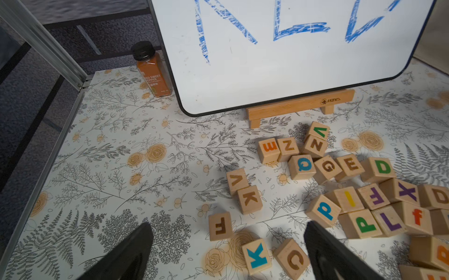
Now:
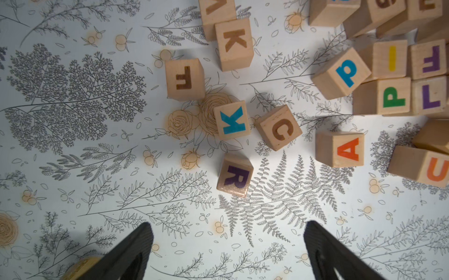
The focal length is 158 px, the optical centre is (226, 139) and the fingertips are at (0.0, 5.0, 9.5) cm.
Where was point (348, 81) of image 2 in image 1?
[328, 216]
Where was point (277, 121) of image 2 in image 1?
[289, 252]
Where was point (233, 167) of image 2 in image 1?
out of view
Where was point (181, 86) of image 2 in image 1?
[218, 232]
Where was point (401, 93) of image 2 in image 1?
[368, 220]
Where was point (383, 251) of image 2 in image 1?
out of view
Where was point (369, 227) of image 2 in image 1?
out of view
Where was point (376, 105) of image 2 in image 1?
[356, 231]
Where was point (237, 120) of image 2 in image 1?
[260, 254]
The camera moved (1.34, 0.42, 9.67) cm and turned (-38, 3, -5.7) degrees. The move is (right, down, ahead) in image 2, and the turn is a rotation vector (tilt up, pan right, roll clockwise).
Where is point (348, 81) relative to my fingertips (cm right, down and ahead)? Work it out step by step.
Same point in image 1: (328, 216)
Lens distortion: small, but non-square pixels can throw off triangulation
Estimated depth ≈ 13.9 cm
Right of the camera ≈ 10.8 cm
Down from the camera ≈ -4.8 cm
Offset = (right, down, depth) - fingertips = (10.8, -4.8, 13.9) - (0.0, 5.0, 9.5) = (10.8, -9.8, 4.4) cm
Would closing now pinch that exact spot? no
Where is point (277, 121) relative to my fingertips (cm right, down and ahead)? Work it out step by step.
Same point in image 1: (289, 252)
Lens distortion: small, but non-square pixels can throw off triangulation
Estimated depth ≈ 14.2 cm
Right of the camera = (x - centre x) × depth / focal length = (277 - 226) × 14.2 / 158 = 4.6 cm
Down from the camera = (y - centre y) × depth / focal length = (121 - 139) × 14.2 / 158 = -1.6 cm
Offset = (right, down, depth) - fingertips = (4.6, -1.6, 14.2) - (0.0, 5.0, 9.5) = (4.6, -6.6, 4.7) cm
Would closing now pinch that exact spot? no
